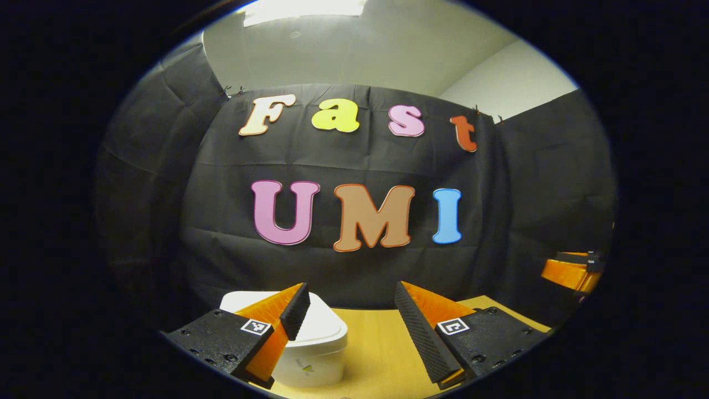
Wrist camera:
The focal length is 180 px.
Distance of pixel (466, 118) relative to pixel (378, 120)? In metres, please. Approximately 0.489 m.
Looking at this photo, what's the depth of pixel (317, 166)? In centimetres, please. That's 70.4 cm.
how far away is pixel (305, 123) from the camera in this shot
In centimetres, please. I'd estimate 73.4 cm.
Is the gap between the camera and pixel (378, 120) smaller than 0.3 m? nope
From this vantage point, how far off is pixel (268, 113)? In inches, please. Estimated at 29.2 in.
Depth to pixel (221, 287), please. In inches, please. Approximately 22.9 in.
